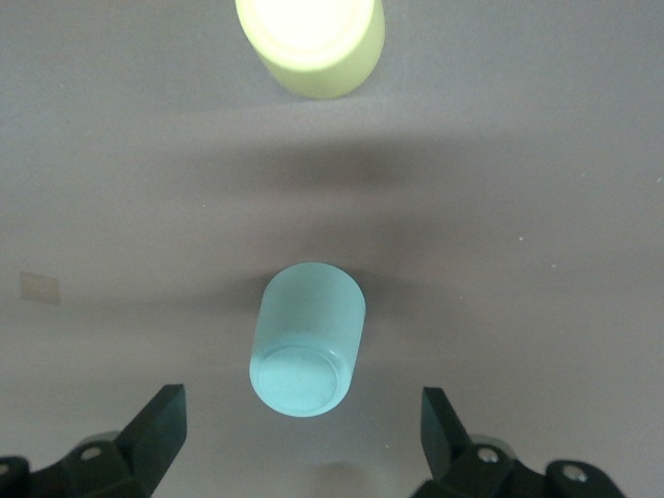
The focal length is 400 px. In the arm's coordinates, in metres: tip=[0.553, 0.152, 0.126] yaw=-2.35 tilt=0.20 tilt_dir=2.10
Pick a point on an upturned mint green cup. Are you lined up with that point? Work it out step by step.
Upturned mint green cup: pixel (307, 337)
Where the gripper would land: (319, 325)
Error right in the image: about -0.006 m
Error up in the image: about -0.002 m
Image right, in the arm's axes = (cos(yaw), sin(yaw)) = (cos(-2.35), sin(-2.35)) = (-0.703, -0.711)
Image up, in the arm's axes = (-sin(yaw), cos(yaw)) = (0.711, -0.703)
Move = error right * image right + error up * image up = -0.006 * (-0.703, -0.711) + (-0.002) * (0.711, -0.703) = (0.003, 0.006) m
Goal = tip + move = (0.553, 0.152) + (0.003, 0.006) = (0.556, 0.158) m
Length of the move = sqrt(0.003^2 + 0.006^2) = 0.007 m
Lined up (within 0.02 m)? 0.007 < 0.02, so yes
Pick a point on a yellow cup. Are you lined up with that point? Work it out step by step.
Yellow cup: pixel (309, 42)
Where the gripper would land: (319, 325)
Error right in the image: about 0.000 m
Error up in the image: about 0.138 m
Image right, in the arm's axes = (cos(yaw), sin(yaw)) = (cos(-2.35), sin(-2.35)) = (-0.703, -0.711)
Image up, in the arm's axes = (-sin(yaw), cos(yaw)) = (0.711, -0.703)
Move = error right * image right + error up * image up = 0.000 * (-0.703, -0.711) + 0.138 * (0.711, -0.703) = (0.098, -0.097) m
Goal = tip + move = (0.553, 0.152) + (0.098, -0.097) = (0.651, 0.055) m
Length of the move = sqrt(0.098^2 + (-0.097)^2) = 0.138 m
Lined up (within 0.02 m)? 0.138 >= 0.02, so no
